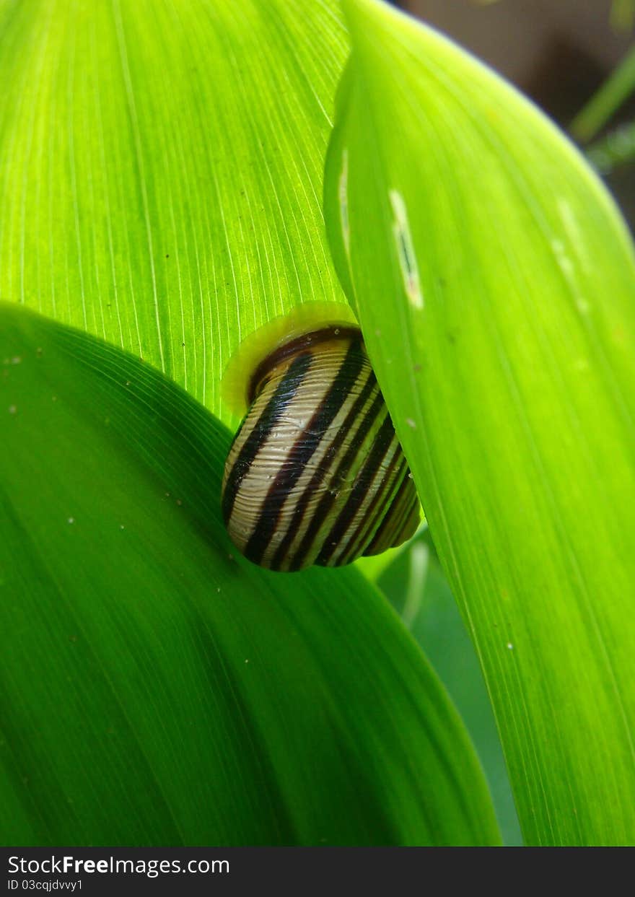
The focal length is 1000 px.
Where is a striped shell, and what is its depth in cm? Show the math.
Location: (317, 460)
Opposite edges: (314, 563), (323, 328)
Apparent size = √((323 − 314)² + (563 − 328)²) = 235 px
Physical size ≈ 1.9 cm
Distance from the camera = focal length × physical size ÷ apparent size = 1000 × 1.9 ÷ 235 = 8.1 cm
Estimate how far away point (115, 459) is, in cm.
6.9
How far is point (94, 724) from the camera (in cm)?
7.1
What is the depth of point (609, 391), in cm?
5.6
